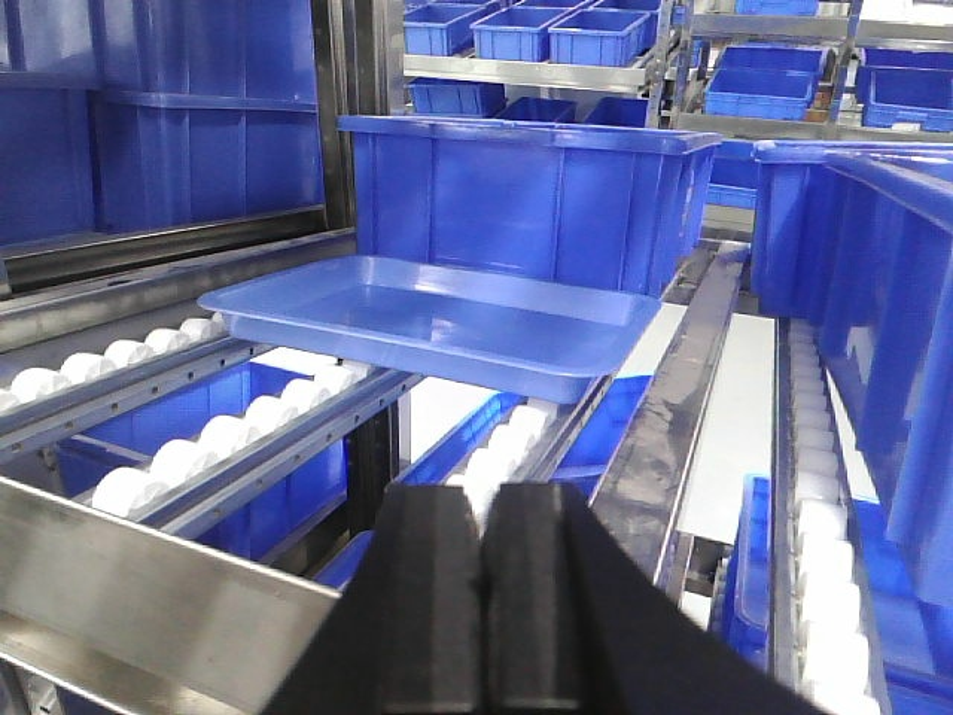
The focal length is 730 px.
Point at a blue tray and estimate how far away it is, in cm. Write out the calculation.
Pixel: (524, 335)
Edge pixels: (218, 290), (627, 353)
Apparent span = √((627 - 218)² + (353 - 290)²) = 414 px
Physical span ≈ 33.2 cm
Depth = focal length · physical span / apparent span = 730 · 33.2 / 414 = 58.5 cm
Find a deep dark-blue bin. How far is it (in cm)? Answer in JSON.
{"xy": [183, 160], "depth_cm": 85.8}
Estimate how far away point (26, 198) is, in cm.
82.9
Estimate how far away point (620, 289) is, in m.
0.690
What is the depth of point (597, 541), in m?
0.094
